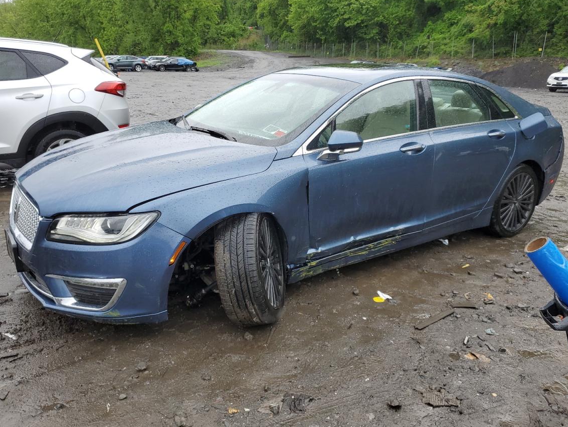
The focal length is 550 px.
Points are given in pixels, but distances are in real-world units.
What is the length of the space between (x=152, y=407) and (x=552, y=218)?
4975mm

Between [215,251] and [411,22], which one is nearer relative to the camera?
[215,251]

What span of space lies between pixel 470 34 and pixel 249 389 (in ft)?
153

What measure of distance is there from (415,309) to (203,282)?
1.50m

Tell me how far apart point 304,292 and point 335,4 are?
63.1 m

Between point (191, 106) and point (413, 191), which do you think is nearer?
point (413, 191)

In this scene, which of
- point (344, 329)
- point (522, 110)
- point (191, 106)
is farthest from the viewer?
point (191, 106)

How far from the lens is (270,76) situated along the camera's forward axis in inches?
192

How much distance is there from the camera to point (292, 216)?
11.6ft

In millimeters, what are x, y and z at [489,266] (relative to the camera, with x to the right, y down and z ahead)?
(1744, 450, 4663)

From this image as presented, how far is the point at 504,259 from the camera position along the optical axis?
4.83m

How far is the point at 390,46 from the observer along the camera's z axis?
5705 centimetres

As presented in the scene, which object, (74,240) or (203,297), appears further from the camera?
(203,297)

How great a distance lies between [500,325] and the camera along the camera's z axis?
370 cm

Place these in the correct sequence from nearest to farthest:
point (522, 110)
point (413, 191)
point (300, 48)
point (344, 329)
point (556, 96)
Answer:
1. point (344, 329)
2. point (413, 191)
3. point (522, 110)
4. point (556, 96)
5. point (300, 48)

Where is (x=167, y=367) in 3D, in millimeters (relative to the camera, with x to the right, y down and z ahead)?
(-652, 863, 3075)

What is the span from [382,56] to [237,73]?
20.2 meters

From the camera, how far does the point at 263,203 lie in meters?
3.32

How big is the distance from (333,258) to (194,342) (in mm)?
1133

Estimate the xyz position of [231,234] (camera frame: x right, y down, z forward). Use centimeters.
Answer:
(-31, 12, 321)

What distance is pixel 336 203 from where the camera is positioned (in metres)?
3.74

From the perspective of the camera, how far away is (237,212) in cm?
321

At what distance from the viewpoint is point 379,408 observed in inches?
110
